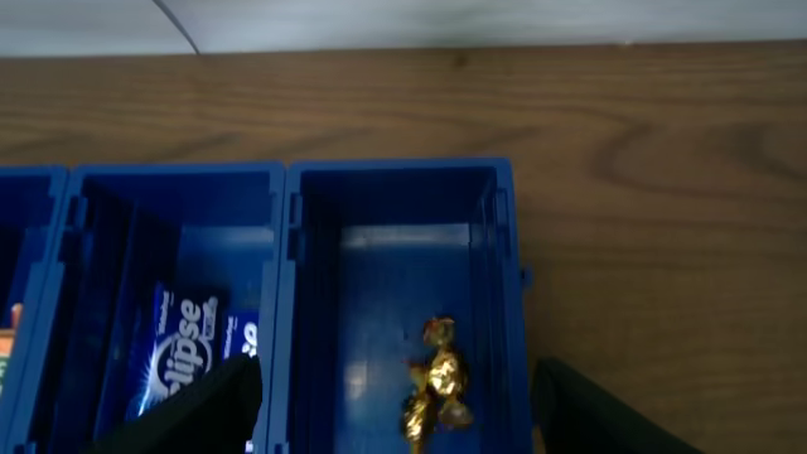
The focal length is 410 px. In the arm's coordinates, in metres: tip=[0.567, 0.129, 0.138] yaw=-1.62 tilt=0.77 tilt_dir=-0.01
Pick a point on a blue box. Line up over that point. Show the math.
Blue box: at (399, 251)
Going straight down, the gripper lands at: (410, 352)
Gap right in the image ≈ -0.009 m
Gap up in the image ≈ 0.059 m
Image right, in the arm's axes = (cos(yaw), sin(yaw)) = (cos(-1.62), sin(-1.62)) = (-0.049, -0.999)
Image up, in the arm's axes = (-sin(yaw), cos(yaw)) = (0.999, -0.049)
Move = gap right × image right + gap up × image up = -0.009 × (-0.049, -0.999) + 0.059 × (0.999, -0.049) = (0.059, 0.006) m
Target = tip + move = (0.567, 0.129) + (0.059, 0.006) = (0.626, 0.135) m
Distance to move = √(0.059² + 0.006²) = 0.059 m
Lined up already (within 0.02 m)? 0.059 ≥ 0.02, so no
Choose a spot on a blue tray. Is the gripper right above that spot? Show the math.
Blue tray: at (32, 184)
Going straight down, the gripper lands at: (410, 352)
Gap right in the image ≈ -0.179 m
Gap up in the image ≈ 0.070 m
Image right, in the arm's axes = (cos(yaw), sin(yaw)) = (cos(-1.62), sin(-1.62)) = (-0.049, -0.999)
Image up, in the arm's axes = (-sin(yaw), cos(yaw)) = (0.999, -0.049)
Move = gap right × image right + gap up × image up = -0.179 × (-0.049, -0.999) + 0.070 × (0.999, -0.049) = (0.079, 0.175) m
Target = tip + move = (0.567, 0.129) + (0.079, 0.175) = (0.646, 0.304) m
Distance to move = √(0.079² + 0.175²) = 0.192 m
Lined up (within 0.02 m)? 0.192 ≥ 0.02, so no
